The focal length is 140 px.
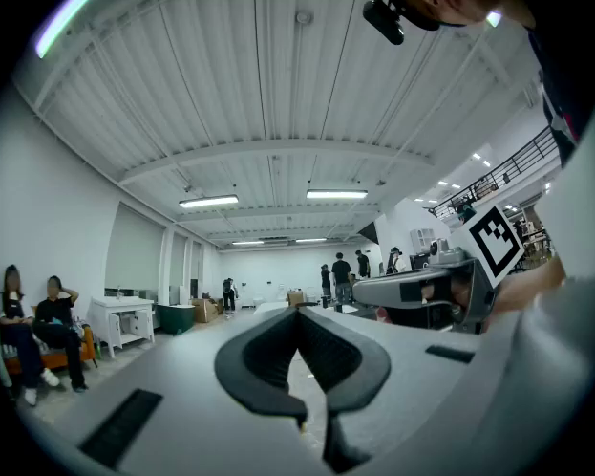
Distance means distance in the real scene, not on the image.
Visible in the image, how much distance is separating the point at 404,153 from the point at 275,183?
2301mm

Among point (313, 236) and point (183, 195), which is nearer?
point (183, 195)

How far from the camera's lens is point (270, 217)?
12.911 feet

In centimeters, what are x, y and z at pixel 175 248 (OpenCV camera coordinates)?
(-347.8, 31.4, 337.1)

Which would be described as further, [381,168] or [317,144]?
[381,168]

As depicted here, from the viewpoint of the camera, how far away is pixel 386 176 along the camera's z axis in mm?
2488

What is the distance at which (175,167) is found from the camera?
1.491 metres

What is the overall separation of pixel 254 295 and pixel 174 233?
3.426m

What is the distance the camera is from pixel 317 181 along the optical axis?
2.592m

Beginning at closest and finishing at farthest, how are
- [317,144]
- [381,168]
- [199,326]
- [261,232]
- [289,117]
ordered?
1. [289,117]
2. [317,144]
3. [381,168]
4. [199,326]
5. [261,232]

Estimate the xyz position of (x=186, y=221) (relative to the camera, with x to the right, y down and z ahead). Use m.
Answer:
(-2.813, -0.425, 3.121)

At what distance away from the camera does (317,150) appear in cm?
167.7

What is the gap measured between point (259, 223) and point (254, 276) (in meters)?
2.192

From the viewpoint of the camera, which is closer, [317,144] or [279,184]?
[317,144]

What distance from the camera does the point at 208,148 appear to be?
1526 mm

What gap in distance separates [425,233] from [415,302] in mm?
5726

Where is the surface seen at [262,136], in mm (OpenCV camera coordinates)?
(-443, -1282, 1564)

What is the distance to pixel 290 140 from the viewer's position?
1646 millimetres

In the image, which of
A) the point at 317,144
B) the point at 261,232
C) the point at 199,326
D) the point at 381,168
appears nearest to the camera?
the point at 317,144

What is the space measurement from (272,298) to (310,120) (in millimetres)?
5297

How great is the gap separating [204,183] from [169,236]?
6.565 ft

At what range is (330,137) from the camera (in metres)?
1.668

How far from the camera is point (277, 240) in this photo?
5.135m
